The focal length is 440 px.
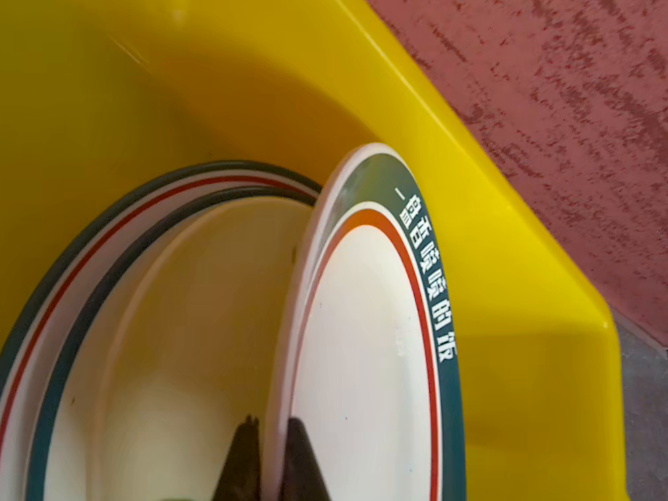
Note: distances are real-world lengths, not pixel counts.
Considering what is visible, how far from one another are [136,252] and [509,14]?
0.22 metres

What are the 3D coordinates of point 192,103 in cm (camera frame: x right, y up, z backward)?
(-6.5, 6.3, -19.0)

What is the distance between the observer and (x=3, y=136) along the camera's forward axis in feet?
0.46

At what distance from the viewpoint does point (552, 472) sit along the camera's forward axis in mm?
230

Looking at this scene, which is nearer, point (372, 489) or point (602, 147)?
point (372, 489)

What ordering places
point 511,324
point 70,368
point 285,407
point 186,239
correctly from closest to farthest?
point 285,407, point 70,368, point 186,239, point 511,324

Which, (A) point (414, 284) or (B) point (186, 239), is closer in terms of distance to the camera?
(B) point (186, 239)

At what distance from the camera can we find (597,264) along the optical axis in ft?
1.67

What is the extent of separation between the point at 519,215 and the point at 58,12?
20.8 centimetres

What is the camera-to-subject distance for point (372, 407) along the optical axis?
17.4 centimetres

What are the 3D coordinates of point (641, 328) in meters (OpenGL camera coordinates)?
(0.402, -0.091, -0.676)

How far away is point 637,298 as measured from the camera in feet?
1.90

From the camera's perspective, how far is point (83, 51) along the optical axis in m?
0.16

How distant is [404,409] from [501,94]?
201 millimetres

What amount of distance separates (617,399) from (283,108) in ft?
0.65

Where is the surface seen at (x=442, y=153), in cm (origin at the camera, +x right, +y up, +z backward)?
(4.2, 3.7, -18.3)

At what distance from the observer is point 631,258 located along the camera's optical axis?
1.601 ft

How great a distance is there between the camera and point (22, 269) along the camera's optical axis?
141 mm

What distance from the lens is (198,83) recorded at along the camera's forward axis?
0.18 m

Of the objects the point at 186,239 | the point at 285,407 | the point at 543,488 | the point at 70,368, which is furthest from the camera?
the point at 543,488

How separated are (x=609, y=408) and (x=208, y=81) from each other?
8.88 inches

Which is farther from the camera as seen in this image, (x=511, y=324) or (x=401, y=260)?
(x=511, y=324)

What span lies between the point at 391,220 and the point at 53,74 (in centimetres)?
14.1
